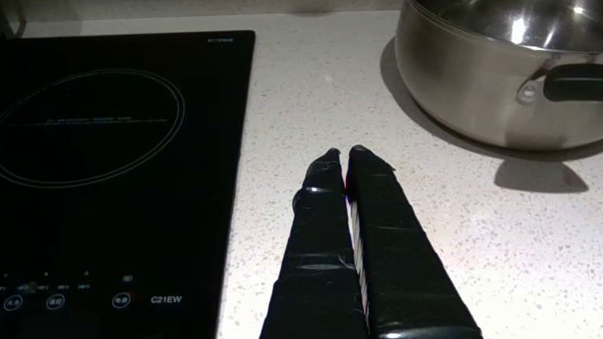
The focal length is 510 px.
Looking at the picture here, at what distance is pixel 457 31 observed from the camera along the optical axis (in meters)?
0.39

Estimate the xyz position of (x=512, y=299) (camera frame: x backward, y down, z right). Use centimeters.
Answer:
(-34.4, 9.0, 14.6)

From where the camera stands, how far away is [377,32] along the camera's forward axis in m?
0.62

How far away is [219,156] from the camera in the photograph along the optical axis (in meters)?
0.46

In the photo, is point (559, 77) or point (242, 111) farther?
point (242, 111)

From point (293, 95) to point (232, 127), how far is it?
79 millimetres

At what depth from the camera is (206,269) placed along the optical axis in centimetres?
37.3

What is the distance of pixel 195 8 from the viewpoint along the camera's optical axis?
660 mm

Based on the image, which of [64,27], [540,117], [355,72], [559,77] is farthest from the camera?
[64,27]

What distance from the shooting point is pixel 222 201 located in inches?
16.65

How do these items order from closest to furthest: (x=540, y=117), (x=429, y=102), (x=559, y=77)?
(x=559, y=77)
(x=540, y=117)
(x=429, y=102)

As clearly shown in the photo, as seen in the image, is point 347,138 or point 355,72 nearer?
point 347,138

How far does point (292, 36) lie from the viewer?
619mm

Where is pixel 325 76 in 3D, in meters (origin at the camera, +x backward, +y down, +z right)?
(-0.557, -0.100, 0.027)

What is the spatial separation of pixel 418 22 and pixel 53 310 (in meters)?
0.36

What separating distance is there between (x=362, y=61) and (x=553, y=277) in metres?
0.32

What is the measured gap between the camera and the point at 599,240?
0.38 m

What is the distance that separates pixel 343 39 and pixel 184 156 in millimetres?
257

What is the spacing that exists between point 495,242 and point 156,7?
0.51m

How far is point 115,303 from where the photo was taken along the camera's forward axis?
13.89 inches

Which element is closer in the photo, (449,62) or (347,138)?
(449,62)

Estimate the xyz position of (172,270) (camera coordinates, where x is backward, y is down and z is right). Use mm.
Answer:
(-372, 75, -93)

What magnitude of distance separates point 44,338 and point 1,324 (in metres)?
0.04
